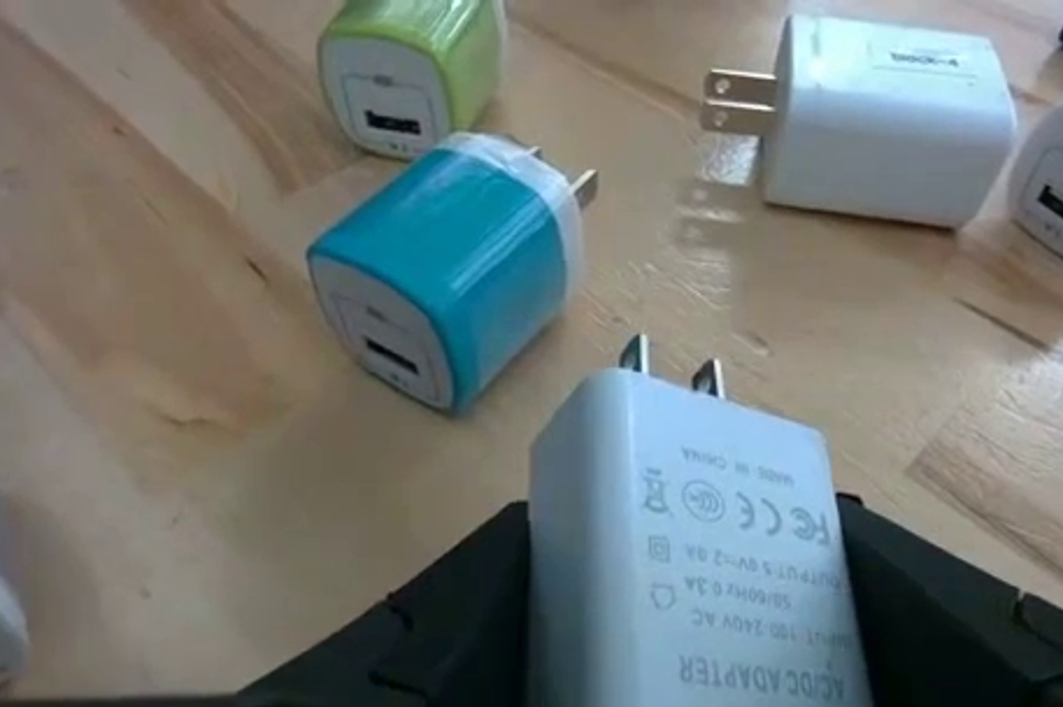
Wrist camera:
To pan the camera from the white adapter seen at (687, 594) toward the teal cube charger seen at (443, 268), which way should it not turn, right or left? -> right
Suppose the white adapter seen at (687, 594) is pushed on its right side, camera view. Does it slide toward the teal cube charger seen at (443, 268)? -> yes
